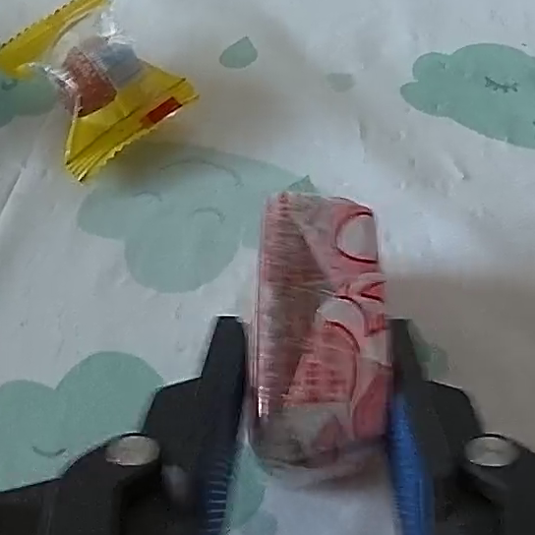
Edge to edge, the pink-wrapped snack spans 2.4 cm.
